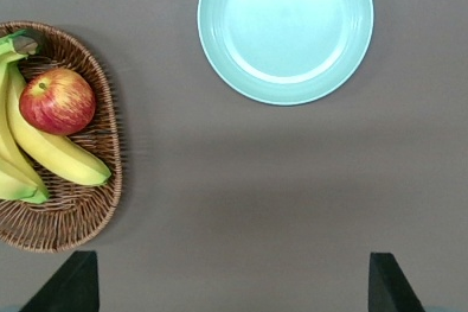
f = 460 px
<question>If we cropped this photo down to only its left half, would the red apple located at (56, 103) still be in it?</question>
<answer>Yes.</answer>
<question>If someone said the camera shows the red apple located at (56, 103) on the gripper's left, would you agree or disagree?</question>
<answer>Agree.</answer>
